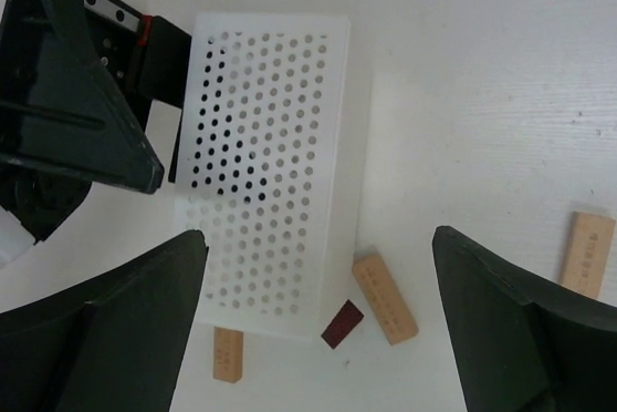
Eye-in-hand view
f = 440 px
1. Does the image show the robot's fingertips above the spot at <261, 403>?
Yes.
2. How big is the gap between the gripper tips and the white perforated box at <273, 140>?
13.1 cm from the fingertips.
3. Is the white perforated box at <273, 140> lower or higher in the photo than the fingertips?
The white perforated box at <273, 140> is higher in the photo.
